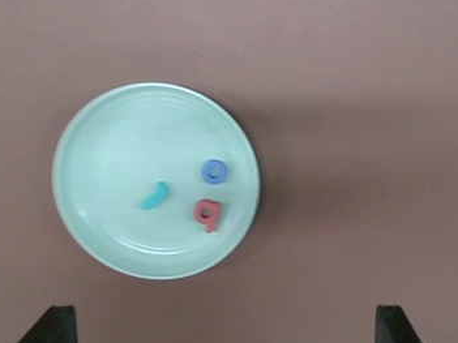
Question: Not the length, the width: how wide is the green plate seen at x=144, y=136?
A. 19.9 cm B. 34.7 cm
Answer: A

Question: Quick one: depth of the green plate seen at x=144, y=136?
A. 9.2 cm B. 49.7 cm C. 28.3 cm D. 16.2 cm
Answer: B

